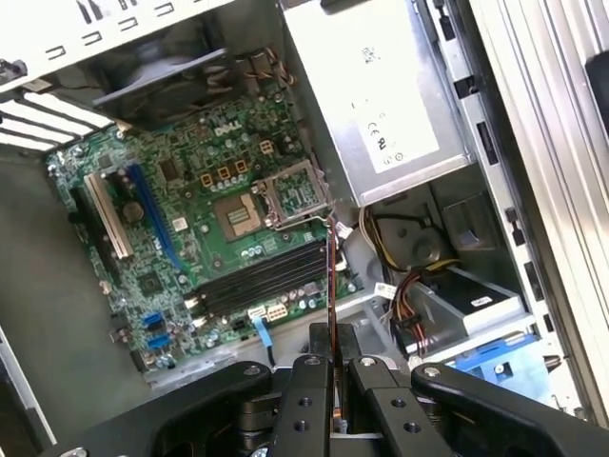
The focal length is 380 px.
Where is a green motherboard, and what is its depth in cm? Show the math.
Position in the image: (214, 200)
Edges: (93, 266), (322, 179)
Apparent span = √((322 - 93)² + (266 - 179)²) = 245 px
Physical span ≈ 24.8 cm
Distance from the camera = focal length · physical span / apparent span = 380 · 24.8 / 245 = 38.5 cm
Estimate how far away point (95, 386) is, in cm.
32.4
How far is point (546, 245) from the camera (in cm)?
22.8
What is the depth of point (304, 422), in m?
0.082
